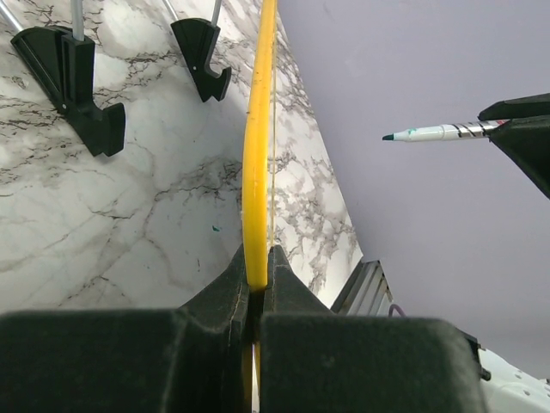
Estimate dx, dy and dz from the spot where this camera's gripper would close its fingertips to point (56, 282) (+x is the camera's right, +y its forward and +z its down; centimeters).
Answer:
(-10.6, 2.0, 1.8)

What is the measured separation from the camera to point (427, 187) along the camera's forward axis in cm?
61.1

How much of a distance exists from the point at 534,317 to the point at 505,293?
2.35 inches

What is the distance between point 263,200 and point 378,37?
618 millimetres

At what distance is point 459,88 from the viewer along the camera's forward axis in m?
0.555

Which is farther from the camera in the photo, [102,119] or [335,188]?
[335,188]

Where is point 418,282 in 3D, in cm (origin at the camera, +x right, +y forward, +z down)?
(27.7, 65.8, 14.1)

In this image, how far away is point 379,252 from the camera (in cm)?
67.6

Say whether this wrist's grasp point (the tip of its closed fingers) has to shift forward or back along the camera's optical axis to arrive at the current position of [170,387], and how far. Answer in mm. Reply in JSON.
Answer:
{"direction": "back", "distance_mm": 114}

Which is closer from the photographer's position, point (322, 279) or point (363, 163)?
point (322, 279)

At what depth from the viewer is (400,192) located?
632 mm

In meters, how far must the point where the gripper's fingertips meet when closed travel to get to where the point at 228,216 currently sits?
0.164

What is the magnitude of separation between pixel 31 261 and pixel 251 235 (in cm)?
14.0

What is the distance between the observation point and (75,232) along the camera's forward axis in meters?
0.184

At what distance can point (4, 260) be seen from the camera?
153 millimetres

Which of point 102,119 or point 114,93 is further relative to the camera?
point 114,93

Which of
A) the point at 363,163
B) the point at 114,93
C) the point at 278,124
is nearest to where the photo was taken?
the point at 114,93

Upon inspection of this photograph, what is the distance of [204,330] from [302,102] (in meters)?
0.571

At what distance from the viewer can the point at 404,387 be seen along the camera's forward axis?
2.8 cm

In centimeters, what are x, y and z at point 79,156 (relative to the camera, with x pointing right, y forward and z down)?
(-11.8, 19.8, -3.2)

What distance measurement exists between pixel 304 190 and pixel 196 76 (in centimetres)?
22.6

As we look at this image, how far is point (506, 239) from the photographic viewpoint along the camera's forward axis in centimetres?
57.6

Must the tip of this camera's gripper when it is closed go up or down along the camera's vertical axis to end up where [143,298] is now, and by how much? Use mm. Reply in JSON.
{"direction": "down", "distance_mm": 36}

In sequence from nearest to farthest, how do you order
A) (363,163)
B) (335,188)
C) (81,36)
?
(81,36) → (335,188) → (363,163)

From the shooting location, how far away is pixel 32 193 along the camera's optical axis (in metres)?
0.171

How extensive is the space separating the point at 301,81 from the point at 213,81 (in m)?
0.330

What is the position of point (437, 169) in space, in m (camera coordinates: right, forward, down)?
(0.286, 0.597, -0.074)
